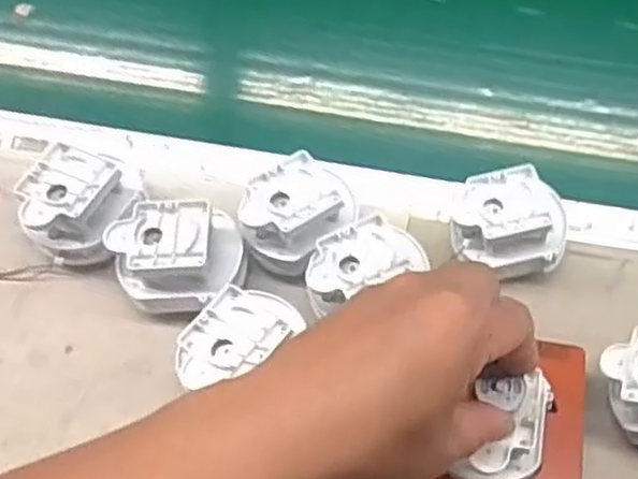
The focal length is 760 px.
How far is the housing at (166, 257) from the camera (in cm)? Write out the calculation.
Edge pixels: (103, 244), (245, 244)
True size ≈ 8.3 cm
Size in the image = 245 - 103 = 142 px
Depth = focal length · true size / size in the image = 760 · 8.3 / 142 = 44.4 cm
